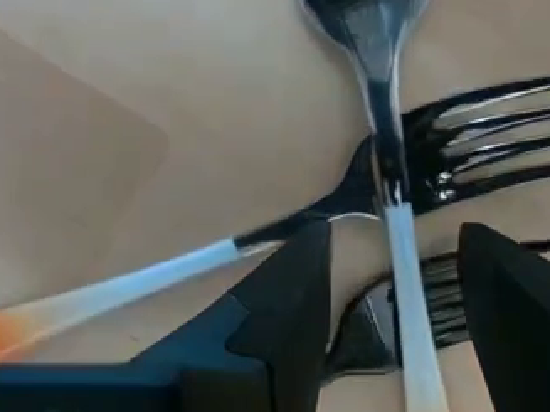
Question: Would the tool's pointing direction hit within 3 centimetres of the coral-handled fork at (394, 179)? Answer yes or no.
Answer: Yes.

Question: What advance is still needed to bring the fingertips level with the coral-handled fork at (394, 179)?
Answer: Approx. 6 millimetres.

